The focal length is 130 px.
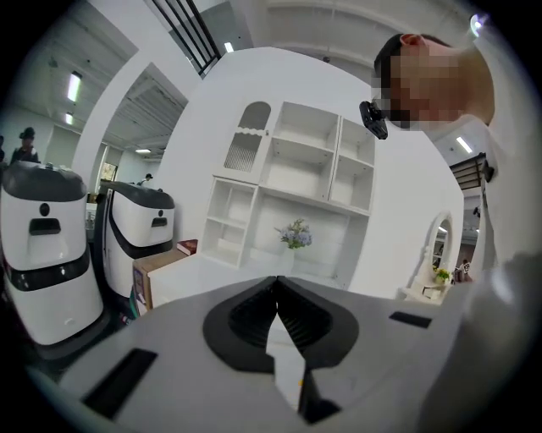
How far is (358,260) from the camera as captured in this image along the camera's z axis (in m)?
0.661

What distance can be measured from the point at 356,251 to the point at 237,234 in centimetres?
85.8

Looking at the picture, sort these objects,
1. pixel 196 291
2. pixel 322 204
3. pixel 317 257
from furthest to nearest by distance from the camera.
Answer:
pixel 317 257
pixel 322 204
pixel 196 291

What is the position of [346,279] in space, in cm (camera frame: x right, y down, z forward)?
(47.2, 41.9, 71.0)

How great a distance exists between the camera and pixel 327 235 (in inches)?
36.14

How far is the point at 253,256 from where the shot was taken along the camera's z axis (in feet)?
3.002

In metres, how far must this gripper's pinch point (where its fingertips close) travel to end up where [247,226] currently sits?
0.600

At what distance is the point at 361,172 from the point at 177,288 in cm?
120.7

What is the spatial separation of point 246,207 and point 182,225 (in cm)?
69.3

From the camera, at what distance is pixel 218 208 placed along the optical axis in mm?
828

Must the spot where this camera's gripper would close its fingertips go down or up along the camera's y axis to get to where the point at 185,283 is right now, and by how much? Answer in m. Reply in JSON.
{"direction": "down", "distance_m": 0.227}

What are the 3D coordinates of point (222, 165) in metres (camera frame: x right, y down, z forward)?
(-0.306, -0.297, 0.700)

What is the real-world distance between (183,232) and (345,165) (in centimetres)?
149.1

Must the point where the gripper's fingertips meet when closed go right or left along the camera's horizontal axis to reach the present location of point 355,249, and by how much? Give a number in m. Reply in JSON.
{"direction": "right", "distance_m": 0.514}

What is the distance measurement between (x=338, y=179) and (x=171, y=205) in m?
1.370

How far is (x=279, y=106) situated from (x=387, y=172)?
1.007 meters

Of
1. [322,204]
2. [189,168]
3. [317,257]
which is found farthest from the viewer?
[189,168]

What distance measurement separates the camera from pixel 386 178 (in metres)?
0.847

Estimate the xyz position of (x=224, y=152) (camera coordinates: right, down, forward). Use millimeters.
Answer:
(-298, -381, 703)

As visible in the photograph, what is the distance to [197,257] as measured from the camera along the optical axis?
0.679 meters

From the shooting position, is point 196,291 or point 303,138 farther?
point 303,138

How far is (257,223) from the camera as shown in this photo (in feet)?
3.003

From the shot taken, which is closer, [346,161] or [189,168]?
[346,161]

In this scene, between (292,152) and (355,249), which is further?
(292,152)

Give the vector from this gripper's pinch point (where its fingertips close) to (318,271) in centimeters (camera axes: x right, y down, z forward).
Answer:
(32.6, 37.1, 78.3)

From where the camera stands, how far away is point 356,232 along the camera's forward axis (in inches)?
30.30

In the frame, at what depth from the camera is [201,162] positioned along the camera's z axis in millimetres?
1075
